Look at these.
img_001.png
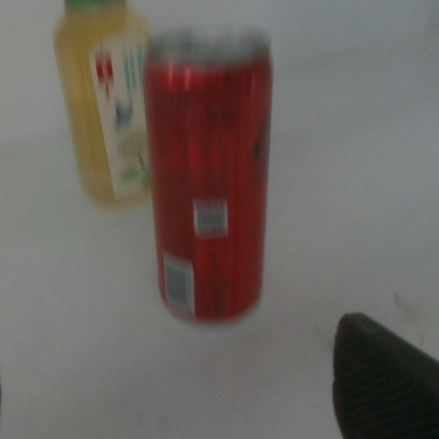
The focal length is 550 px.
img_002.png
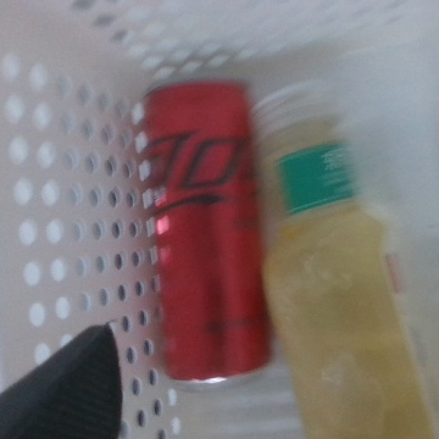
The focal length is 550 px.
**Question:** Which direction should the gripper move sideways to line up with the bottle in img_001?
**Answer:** Left

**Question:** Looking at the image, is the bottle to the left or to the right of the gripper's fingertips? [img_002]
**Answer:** Right

